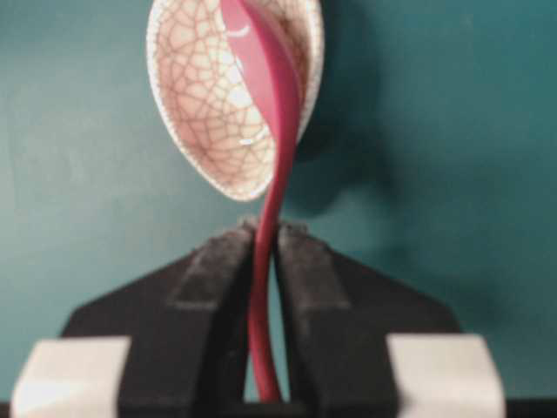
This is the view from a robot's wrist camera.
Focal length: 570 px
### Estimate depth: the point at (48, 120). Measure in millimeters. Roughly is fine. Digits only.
242

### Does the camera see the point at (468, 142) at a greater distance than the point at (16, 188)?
no

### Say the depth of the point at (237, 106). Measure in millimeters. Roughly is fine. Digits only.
211

